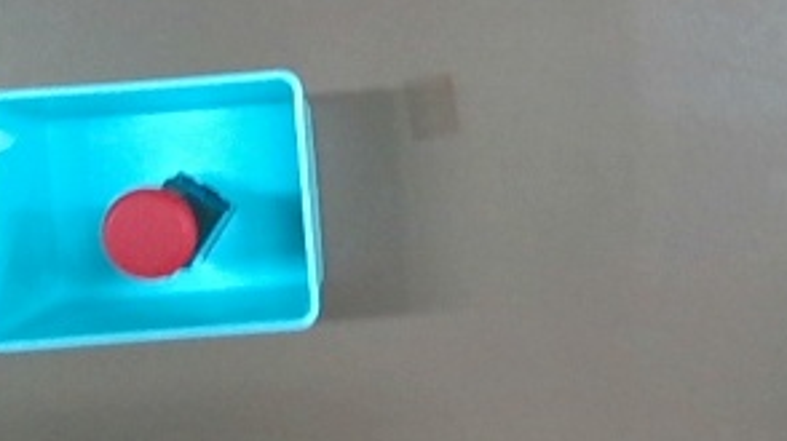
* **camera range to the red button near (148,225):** 426 mm.
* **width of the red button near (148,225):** 40 mm.
